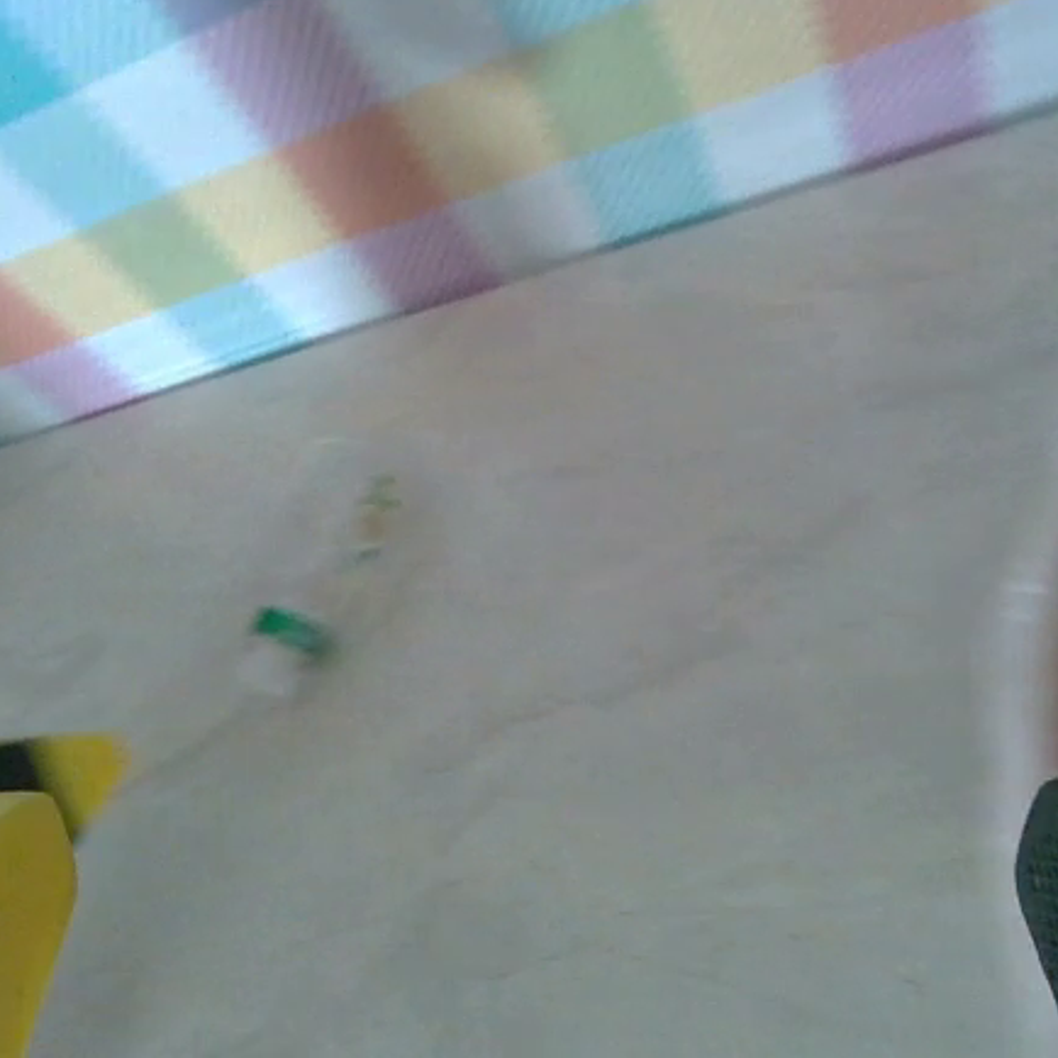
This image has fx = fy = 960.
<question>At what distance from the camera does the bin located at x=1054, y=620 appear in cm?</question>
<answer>16.1 cm</answer>
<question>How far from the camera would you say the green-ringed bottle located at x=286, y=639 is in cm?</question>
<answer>57.6 cm</answer>
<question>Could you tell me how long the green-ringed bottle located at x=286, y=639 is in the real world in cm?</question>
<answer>18.4 cm</answer>
